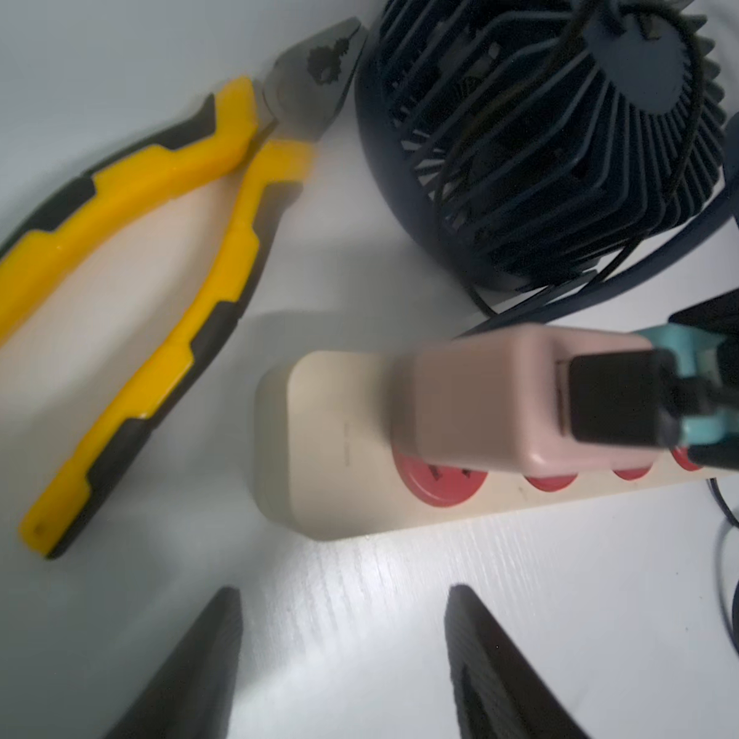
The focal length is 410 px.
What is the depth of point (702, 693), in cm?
20.8
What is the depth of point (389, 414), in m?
0.114
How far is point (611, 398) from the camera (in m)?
0.065
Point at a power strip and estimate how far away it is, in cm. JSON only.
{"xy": [332, 488], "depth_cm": 10.4}
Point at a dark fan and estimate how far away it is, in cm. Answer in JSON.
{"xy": [558, 155], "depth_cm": 11.6}
